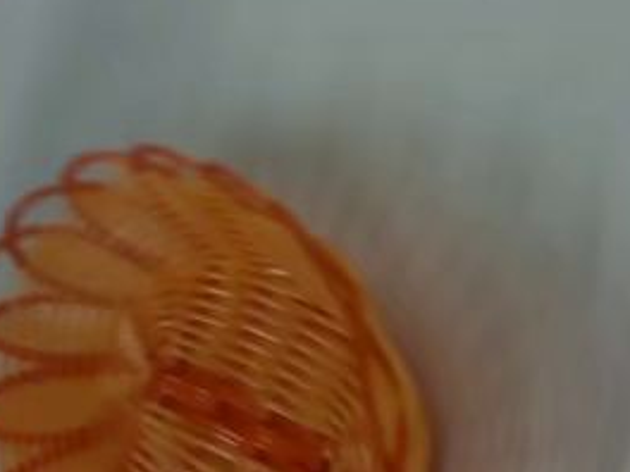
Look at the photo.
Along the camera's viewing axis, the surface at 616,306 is 33.3 cm out.
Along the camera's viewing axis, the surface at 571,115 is 35.0 cm out.
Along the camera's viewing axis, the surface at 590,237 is 34.1 cm out.
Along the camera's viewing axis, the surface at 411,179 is 38.5 cm out.
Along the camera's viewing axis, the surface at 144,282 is 42.3 cm out.
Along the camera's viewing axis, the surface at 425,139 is 38.3 cm out.
